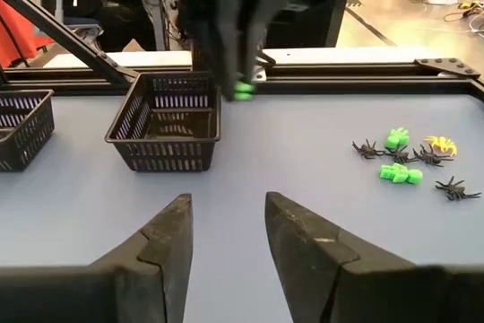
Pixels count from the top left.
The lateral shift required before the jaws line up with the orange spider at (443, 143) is 26.0 cm to the right.
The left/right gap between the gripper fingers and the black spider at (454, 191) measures 22.8 cm to the right.
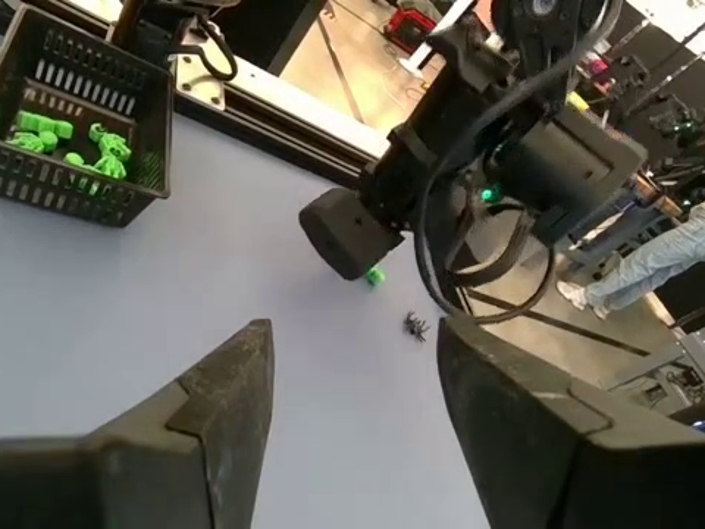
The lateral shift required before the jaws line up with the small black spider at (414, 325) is 9.5 cm to the right.
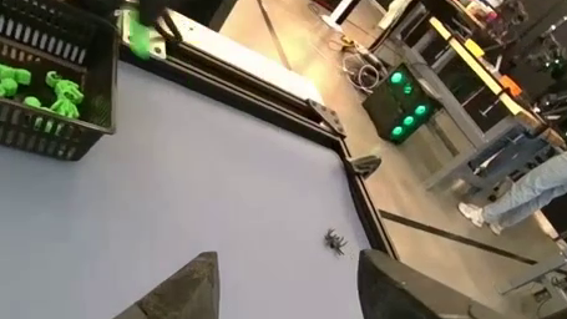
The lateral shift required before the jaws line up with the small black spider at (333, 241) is 8.6 cm to the right.
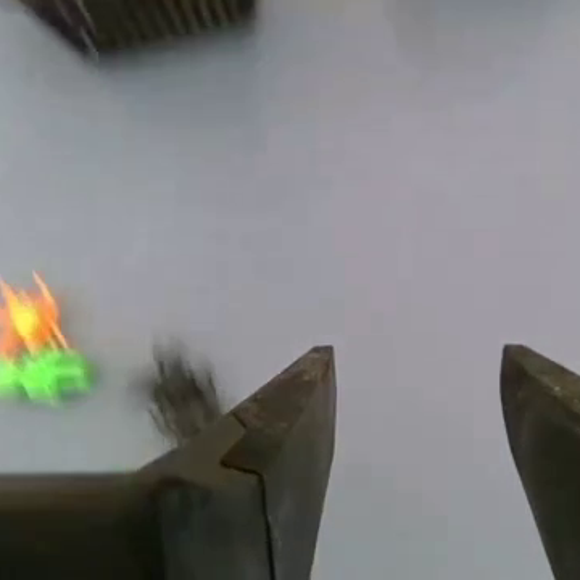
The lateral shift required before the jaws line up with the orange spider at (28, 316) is 14.4 cm to the left.
